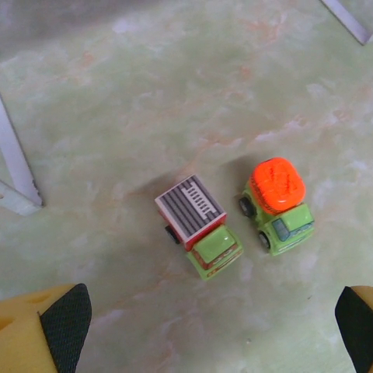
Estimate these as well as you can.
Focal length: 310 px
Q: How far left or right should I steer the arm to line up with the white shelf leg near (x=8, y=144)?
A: 14.1 centimetres to the left.
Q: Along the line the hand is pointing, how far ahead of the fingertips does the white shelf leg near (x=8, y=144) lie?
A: 12.1 centimetres.
